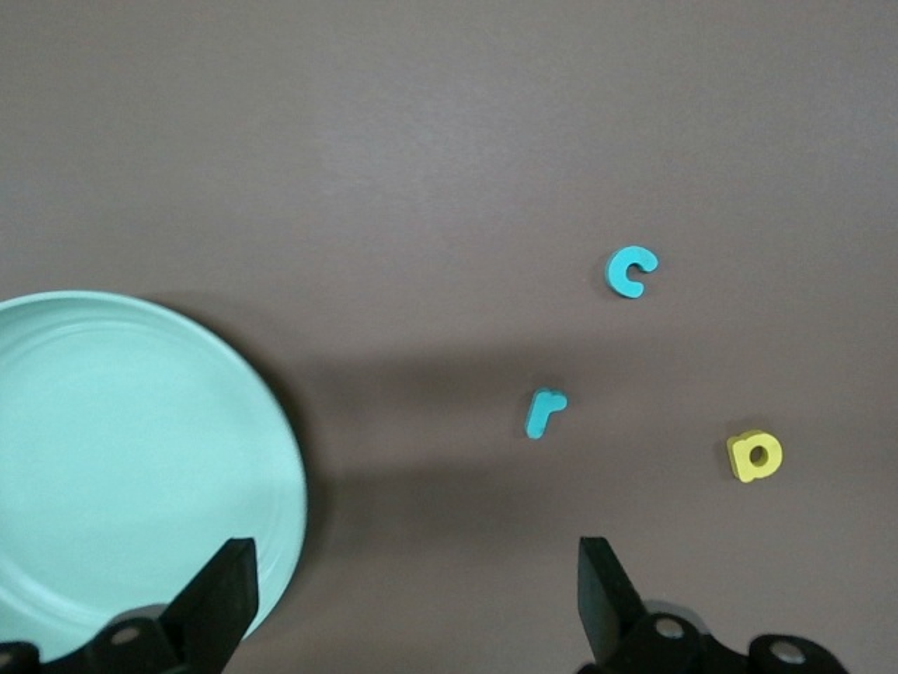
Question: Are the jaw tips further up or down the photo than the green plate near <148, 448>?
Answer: down

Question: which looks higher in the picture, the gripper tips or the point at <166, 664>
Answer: the gripper tips

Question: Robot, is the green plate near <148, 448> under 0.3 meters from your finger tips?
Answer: yes

